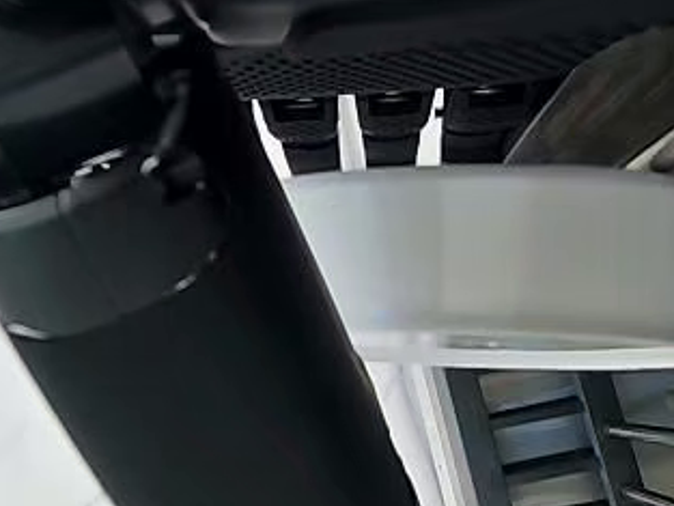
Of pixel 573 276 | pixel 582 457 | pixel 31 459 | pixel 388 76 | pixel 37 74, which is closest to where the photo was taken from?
pixel 37 74

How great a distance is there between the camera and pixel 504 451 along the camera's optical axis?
33.8cm

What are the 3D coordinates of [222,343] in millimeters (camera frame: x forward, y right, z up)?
(63, -11, -9)

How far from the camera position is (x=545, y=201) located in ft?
0.389

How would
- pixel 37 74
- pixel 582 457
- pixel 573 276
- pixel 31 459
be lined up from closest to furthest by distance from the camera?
1. pixel 37 74
2. pixel 573 276
3. pixel 582 457
4. pixel 31 459

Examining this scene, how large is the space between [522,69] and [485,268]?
4.4 cm

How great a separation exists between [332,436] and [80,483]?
1.569 ft

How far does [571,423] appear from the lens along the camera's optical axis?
13.42 inches

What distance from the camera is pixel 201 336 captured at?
0.062 m

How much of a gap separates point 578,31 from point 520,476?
0.311 m

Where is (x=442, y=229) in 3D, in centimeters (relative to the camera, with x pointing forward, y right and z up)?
(12.1, 1.9, 0.4)

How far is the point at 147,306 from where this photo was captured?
2.37 inches

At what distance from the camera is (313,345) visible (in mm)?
68

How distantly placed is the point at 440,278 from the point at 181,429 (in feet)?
0.218

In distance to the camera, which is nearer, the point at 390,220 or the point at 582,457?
the point at 390,220

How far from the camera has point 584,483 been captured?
33.6 centimetres

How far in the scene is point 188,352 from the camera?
0.063 meters

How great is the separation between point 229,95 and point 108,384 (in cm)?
3.1

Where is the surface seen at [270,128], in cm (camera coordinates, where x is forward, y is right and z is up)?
(12.9, -1.4, 2.5)

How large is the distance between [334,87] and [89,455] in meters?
0.055

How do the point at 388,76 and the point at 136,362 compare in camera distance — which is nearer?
the point at 136,362

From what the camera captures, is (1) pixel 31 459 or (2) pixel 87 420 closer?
(2) pixel 87 420

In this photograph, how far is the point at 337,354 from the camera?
0.235 feet
